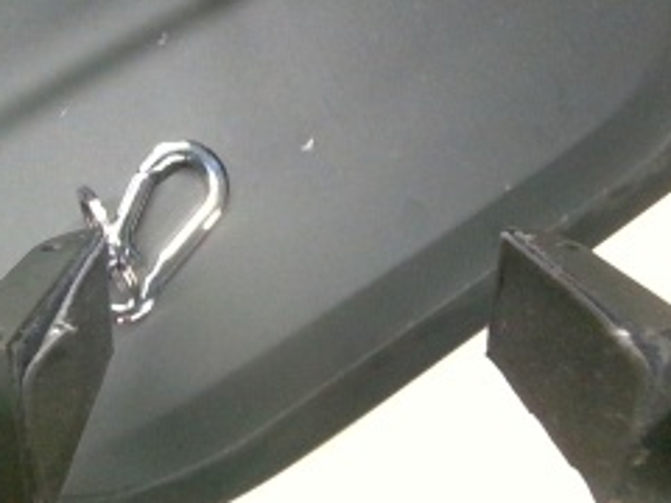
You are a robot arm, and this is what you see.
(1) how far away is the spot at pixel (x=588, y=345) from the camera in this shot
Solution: 8.2 centimeters.
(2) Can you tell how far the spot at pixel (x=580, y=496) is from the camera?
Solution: 18.0 centimeters.
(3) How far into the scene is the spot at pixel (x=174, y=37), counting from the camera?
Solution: 15.4 centimeters.
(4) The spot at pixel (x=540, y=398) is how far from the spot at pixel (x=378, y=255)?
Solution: 7.8 centimeters.
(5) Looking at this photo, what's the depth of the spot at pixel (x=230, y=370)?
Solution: 15.2 centimeters.
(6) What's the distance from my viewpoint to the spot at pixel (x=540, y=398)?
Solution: 9.3 centimeters.
